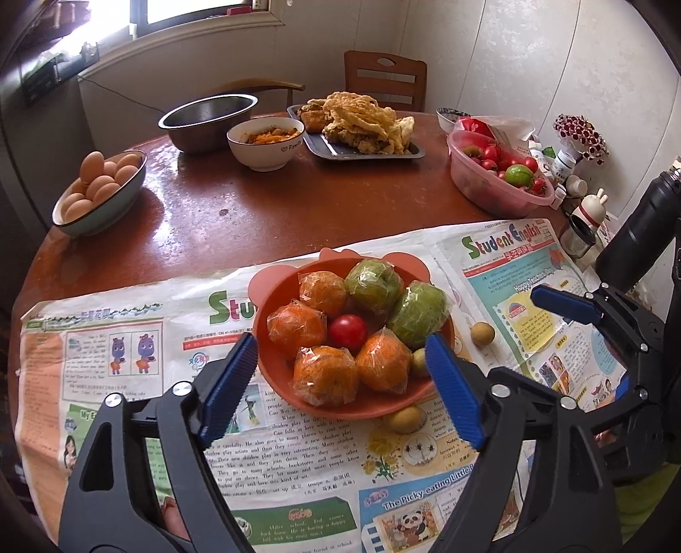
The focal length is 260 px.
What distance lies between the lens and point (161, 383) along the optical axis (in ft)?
0.539

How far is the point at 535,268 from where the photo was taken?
294mm

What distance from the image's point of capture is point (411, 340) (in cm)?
18.3

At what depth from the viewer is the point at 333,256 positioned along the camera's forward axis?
0.759ft

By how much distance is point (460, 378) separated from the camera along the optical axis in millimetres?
82

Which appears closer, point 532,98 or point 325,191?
point 325,191

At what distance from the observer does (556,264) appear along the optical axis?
306 mm

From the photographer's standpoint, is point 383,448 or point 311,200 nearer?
point 383,448

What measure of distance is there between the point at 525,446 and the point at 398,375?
0.528 ft

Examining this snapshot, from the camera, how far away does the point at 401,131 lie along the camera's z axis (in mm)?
407

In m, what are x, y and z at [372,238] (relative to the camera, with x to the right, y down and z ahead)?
(0.036, -0.038, 0.290)

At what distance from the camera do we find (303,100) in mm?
1040

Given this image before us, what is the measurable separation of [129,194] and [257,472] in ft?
1.168

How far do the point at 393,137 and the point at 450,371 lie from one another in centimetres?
41.8

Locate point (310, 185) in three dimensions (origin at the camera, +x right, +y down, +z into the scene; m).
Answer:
(-0.041, -0.117, 0.341)

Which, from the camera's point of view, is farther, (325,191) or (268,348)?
(325,191)

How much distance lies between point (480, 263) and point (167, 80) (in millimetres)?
1221
